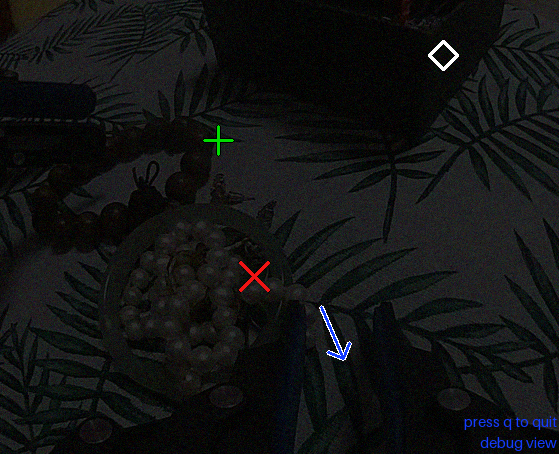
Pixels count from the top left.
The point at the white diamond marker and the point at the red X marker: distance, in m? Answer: 0.115 m
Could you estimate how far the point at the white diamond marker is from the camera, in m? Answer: 0.156 m
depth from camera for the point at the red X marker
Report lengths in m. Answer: 0.144 m
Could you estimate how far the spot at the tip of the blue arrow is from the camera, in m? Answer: 0.131 m
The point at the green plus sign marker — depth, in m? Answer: 0.200 m
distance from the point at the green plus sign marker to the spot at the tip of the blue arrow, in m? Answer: 0.118 m
